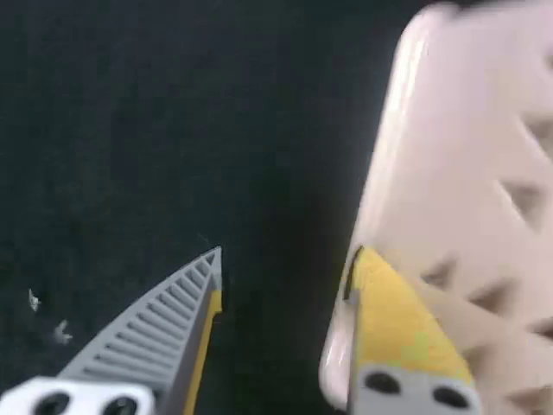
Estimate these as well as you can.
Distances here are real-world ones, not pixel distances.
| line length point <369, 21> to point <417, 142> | 46 millimetres |
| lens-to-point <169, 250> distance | 147 millimetres |
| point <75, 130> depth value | 142 millimetres |
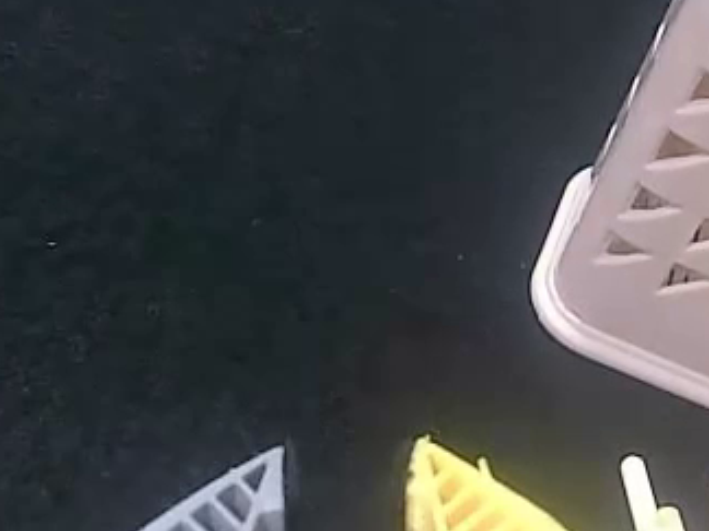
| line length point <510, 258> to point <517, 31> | 97 millimetres |
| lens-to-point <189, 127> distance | 263 millimetres |
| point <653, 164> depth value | 200 millimetres |
